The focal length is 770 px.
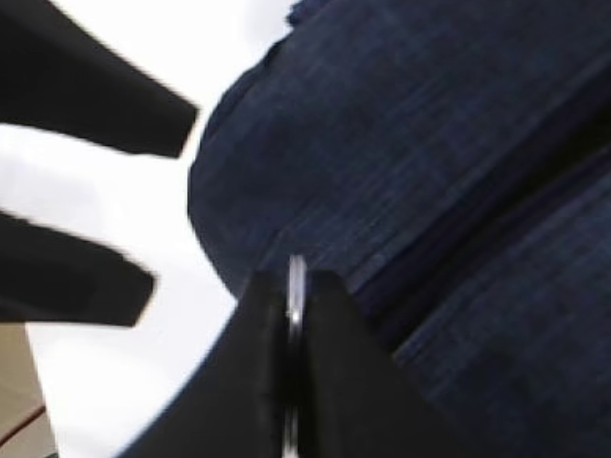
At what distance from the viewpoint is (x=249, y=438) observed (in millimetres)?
77

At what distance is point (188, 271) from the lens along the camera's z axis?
1.202 feet

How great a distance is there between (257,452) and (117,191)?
1.101ft

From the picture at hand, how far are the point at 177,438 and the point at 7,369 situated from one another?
46.54 inches

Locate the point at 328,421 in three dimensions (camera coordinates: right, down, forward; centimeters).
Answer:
(0.2, 1.9, 8.1)

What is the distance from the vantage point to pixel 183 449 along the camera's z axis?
0.246 feet

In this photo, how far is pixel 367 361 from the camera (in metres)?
0.091

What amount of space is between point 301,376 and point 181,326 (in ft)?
0.856

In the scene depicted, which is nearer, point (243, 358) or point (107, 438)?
point (243, 358)

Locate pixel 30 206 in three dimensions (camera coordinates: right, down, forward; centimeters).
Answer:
(-14.5, -1.2, 40.9)

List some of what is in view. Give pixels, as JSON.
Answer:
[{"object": "zipper track", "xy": [578, 151]}]

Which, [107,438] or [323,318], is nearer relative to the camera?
[323,318]

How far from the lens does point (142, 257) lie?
0.377 m

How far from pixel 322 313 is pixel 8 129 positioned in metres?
0.378

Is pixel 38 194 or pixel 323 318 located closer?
pixel 323 318

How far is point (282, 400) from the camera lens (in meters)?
0.100

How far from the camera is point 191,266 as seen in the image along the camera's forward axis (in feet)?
1.203

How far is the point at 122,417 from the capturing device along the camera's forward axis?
1.156 ft
